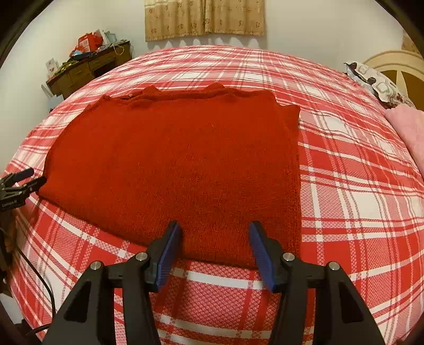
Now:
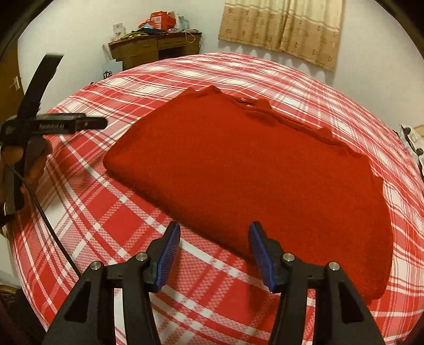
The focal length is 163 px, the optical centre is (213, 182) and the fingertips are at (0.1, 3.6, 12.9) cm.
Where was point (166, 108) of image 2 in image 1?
[65, 133]
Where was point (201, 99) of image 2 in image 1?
[94, 112]
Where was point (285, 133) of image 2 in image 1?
[159, 108]
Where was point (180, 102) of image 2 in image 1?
[76, 122]
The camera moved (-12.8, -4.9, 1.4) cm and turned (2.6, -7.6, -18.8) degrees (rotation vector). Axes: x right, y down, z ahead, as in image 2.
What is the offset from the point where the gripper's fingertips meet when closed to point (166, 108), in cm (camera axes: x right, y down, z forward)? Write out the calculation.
Same point in image 1: (65, 133)
Lens distortion: too large to triangulate
Depth ≈ 21.7 cm
Right of the camera ≈ -7.1 cm
Down from the camera ≈ -11.1 cm
Offset = (right, down, depth) − fingertips = (-7.1, -11.1, 21.7) − (0.1, 3.6, 12.9) = (-7.2, -14.7, 8.8) cm
Would the fingertips close on that exact spot? no
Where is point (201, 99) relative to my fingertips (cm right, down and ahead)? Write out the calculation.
Same point in image 1: (94, 112)
Lens distortion: too large to triangulate
Depth ≈ 25.3 cm
Right of the camera ≈ -2.1 cm
Down from the camera ≈ -14.2 cm
Offset = (right, down, depth) − fingertips = (-2.1, -14.2, 25.3) − (0.1, 3.6, 12.9) = (-2.2, -17.8, 12.4) cm
Would the fingertips close on that exact spot? no
